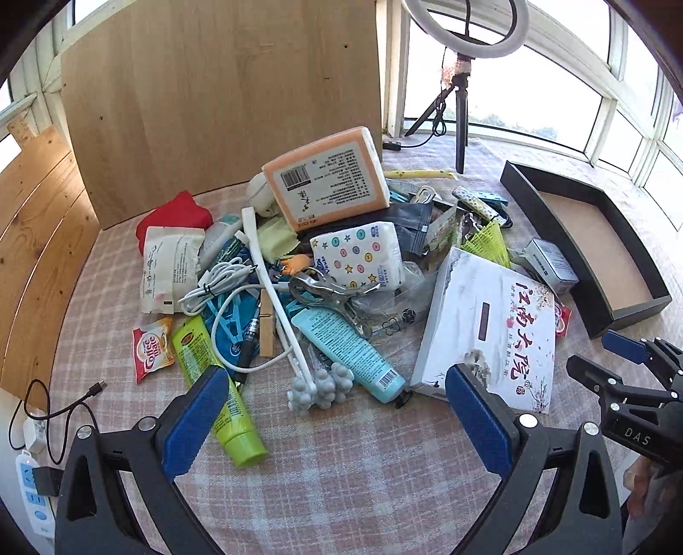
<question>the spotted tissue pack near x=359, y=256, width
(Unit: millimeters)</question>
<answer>47mm</answer>
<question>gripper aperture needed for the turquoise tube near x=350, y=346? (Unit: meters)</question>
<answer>0.029m</answer>
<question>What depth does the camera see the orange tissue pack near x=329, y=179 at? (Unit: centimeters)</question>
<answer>24.0cm</answer>
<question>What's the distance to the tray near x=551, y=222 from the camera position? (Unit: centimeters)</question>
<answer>26.9cm</answer>
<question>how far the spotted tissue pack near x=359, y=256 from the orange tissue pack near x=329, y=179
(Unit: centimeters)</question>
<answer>9.2cm</answer>
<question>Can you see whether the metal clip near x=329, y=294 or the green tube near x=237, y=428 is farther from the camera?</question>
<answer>the metal clip</answer>
